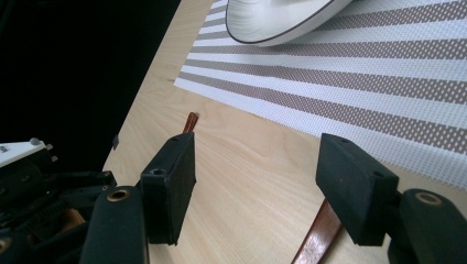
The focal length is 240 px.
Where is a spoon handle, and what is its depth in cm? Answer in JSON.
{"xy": [319, 235], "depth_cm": 13.4}
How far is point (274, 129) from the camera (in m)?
0.196
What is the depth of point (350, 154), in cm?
7.9
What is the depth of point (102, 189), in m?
0.250
